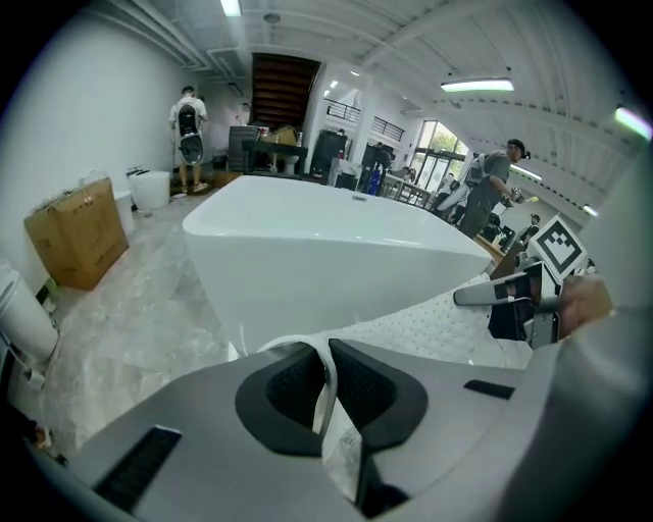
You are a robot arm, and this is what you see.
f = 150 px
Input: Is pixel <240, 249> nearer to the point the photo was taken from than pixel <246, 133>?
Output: Yes
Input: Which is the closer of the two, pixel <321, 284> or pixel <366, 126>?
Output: Pixel <321, 284>
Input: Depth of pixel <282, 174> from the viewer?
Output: 2.58 metres
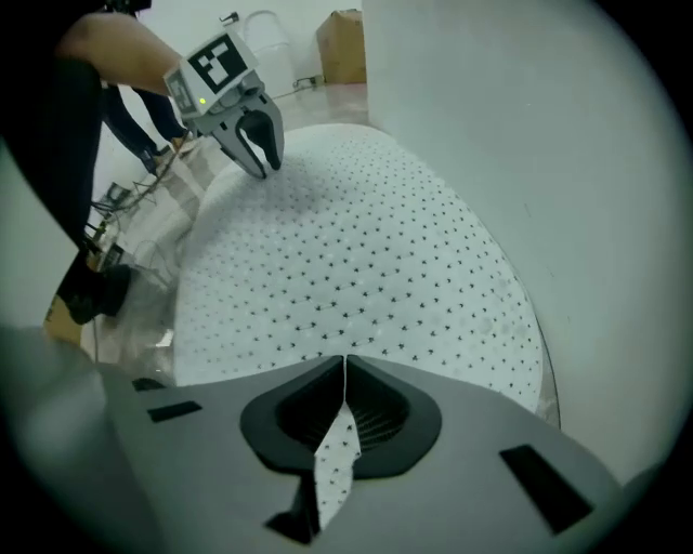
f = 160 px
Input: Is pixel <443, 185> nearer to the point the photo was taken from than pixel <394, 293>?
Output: No
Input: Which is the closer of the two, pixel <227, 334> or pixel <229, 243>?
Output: Pixel <227, 334>
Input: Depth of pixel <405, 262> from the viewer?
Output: 0.14 metres
